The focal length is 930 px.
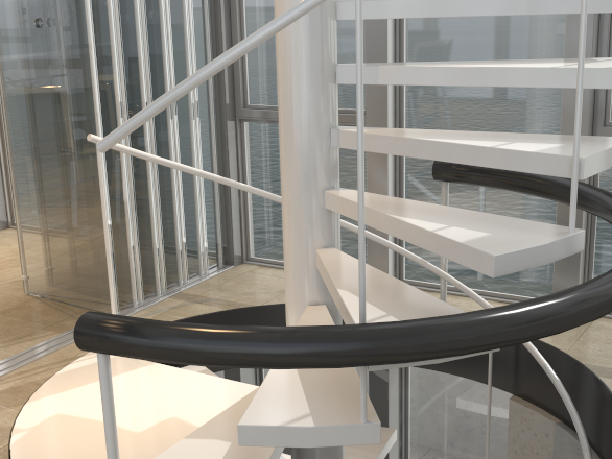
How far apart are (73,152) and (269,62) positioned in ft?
3.71

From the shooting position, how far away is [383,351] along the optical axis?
2.10 metres

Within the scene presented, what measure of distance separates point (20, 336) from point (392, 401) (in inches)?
73.5

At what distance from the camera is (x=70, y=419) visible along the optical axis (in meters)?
3.25

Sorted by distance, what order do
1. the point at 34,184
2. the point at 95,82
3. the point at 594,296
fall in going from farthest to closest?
1. the point at 34,184
2. the point at 95,82
3. the point at 594,296

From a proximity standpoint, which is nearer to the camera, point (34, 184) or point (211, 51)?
point (34, 184)

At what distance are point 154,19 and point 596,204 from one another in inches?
87.0

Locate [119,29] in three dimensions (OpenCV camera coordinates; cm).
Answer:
(-82, -88, 408)

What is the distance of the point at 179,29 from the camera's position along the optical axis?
4.50m

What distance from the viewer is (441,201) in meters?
4.40

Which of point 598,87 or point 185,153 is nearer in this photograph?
point 598,87

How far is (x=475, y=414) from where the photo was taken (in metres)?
4.65

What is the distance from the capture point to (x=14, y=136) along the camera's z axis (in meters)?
4.39

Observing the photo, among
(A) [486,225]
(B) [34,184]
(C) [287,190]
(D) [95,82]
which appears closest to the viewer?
(A) [486,225]

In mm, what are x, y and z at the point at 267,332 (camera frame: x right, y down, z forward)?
(-87, 236, 2112)

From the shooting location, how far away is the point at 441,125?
14.1 ft

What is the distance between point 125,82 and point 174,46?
18.9 inches

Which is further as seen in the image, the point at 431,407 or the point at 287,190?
the point at 431,407

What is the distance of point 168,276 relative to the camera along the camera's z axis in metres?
4.68

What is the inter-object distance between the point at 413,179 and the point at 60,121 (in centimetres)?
166

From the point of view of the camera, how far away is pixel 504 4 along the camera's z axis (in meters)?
2.94

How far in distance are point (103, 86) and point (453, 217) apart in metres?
2.07

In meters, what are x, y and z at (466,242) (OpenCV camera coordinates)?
(0.42, 0.03, 2.41)
